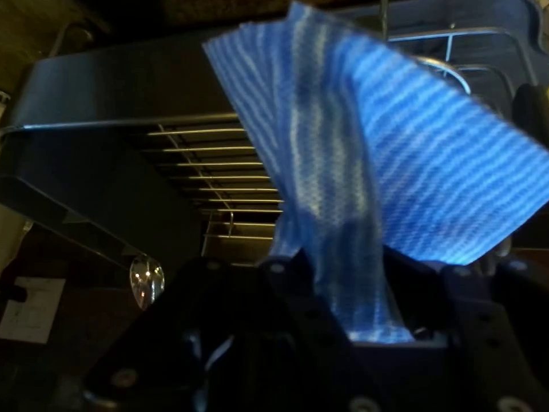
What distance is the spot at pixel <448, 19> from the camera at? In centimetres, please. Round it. Roughly 26 centimetres.
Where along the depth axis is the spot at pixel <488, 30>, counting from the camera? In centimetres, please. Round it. It's roughly 26 centimetres from the lens.
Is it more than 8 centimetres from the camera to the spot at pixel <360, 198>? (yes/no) Yes
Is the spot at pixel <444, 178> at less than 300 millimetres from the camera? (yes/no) Yes
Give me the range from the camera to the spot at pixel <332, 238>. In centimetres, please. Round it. 13 centimetres or so.
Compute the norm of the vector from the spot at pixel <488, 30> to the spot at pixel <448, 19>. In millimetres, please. roughly 24 millimetres
